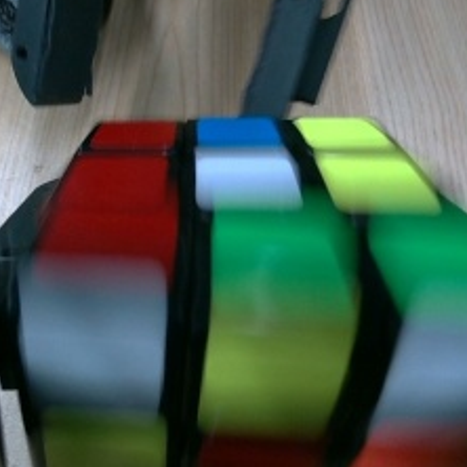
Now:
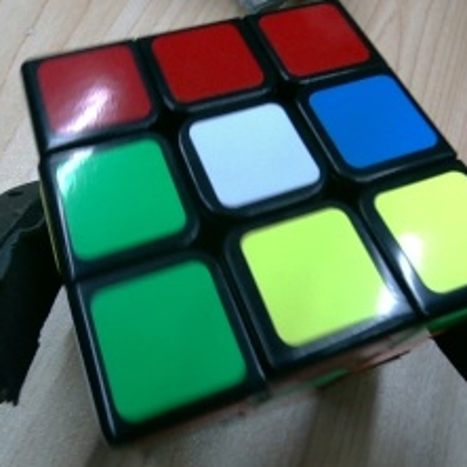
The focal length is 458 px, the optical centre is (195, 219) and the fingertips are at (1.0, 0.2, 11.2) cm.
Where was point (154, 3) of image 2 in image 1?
out of view
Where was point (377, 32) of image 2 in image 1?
[156, 52]
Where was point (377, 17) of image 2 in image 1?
[154, 37]
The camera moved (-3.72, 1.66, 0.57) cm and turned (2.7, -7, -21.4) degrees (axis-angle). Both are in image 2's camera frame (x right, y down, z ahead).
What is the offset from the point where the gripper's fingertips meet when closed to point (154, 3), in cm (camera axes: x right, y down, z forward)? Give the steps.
Match in image 1: out of view, so can't triangulate
Estimated depth: about 16.6 cm
Right of the camera = (x - centre x) * depth / focal length = (154 - 195) * 16.6 / 458 = -1.5 cm
Down from the camera = (y - centre y) * depth / focal length = (3 - 219) * 16.6 / 458 = -7.8 cm
Offset = (right, down, depth) - fingertips = (-1.5, -7.8, 16.6) - (1.0, 0.2, 11.2) = (-2.5, -8.0, 5.4) cm
Would closing now pinch that exact spot? no
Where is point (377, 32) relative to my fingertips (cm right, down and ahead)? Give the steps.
Match in image 1: (156, 52)
Lens distortion: small
With the camera's turn undone = (156, 52) rotated by (-2.7, 7, 21.4) degrees = (270, 82)
Shift in x = 270 - 377 = -107 px
Pixels from centre = 270 - 195 = 75 px
Depth = (focal length * move right - pixels from centre * move ahead) / shift = (458 * (-3.72) - 75 * 0.57) / (-107) = (-1703.76 - 42.75) / (-107) = -1746.51 / (-107) = 16.3 cm
Right of the camera = (x - centre x) * depth / focal length = (377 - 195) * 16.3 / 458 = 6.5 cm
Down from the camera = (y - centre y) * depth / focal length = (32 - 219) * 16.3 / 458 = -6.7 cm
Offset = (right, down, depth) - fingertips = (6.5, -6.7, 16.3) - (1.0, 0.2, 11.2) = (5.5, -6.9, 5.1) cm
Would closing now pinch that exact spot? no
